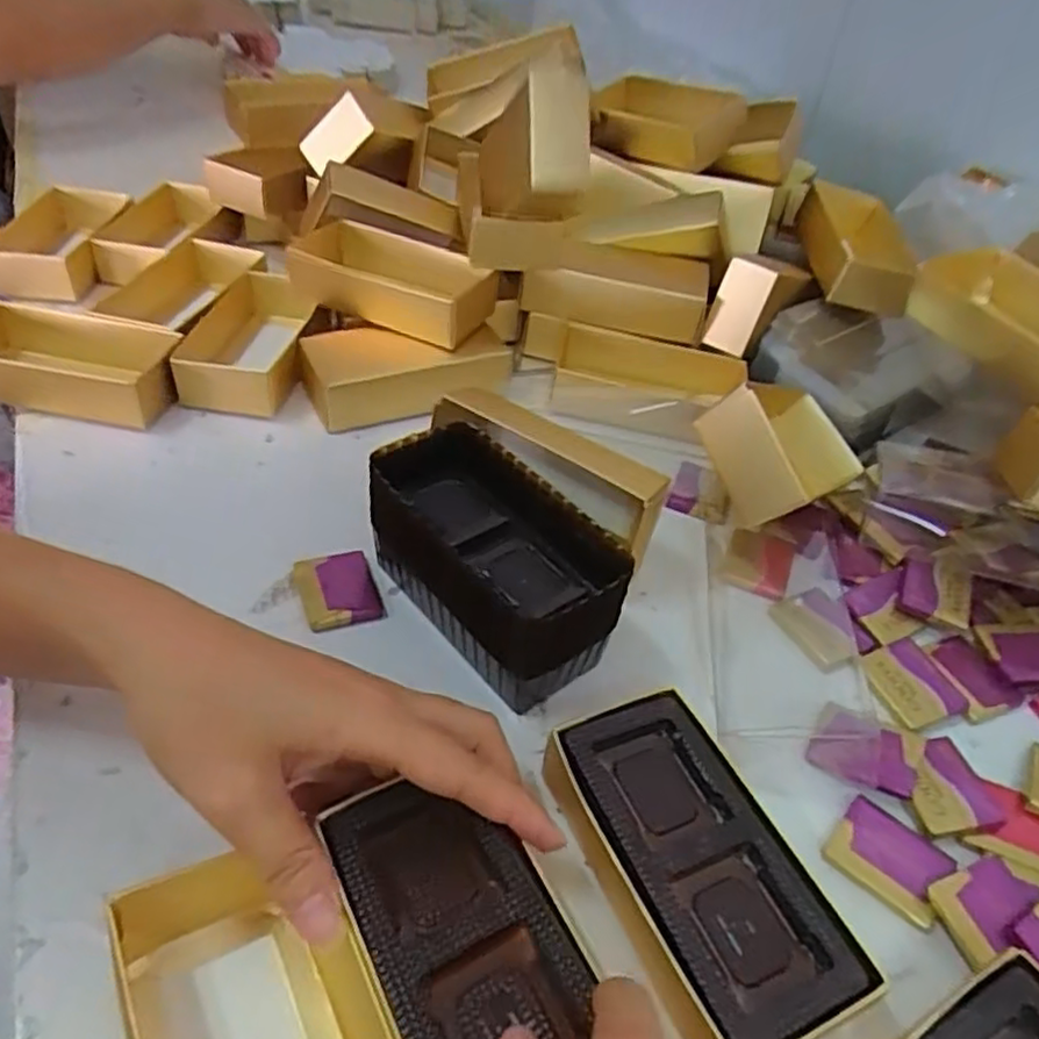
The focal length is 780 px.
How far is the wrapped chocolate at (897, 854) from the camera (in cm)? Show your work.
Opposite edges: (826, 839), (934, 919)
Physical size ~ 4.9 cm
Size in the image = sqrt((934 - 826)**2 + (919 - 839)**2) = 134 px
Depth = focal length * physical size / size in the image = 780 * 4.9 / 134 = 28.5 cm
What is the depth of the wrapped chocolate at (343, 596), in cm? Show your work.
Opposite edges: (299, 599), (375, 583)
Physical size ~ 3.5 cm
Size in the image = sqrt((375 - 299)**2 + (599 - 583)**2) = 78 px
Depth = focal length * physical size / size in the image = 780 * 3.5 / 78 = 35.0 cm
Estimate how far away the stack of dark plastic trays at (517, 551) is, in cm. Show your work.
Opposite edges: (380, 447), (588, 672)
Physical size ~ 13.3 cm
Size in the image = sqrt((588 - 380)**2 + (672 - 447)**2) = 306 px
Depth = focal length * physical size / size in the image = 780 * 13.3 / 306 = 33.9 cm
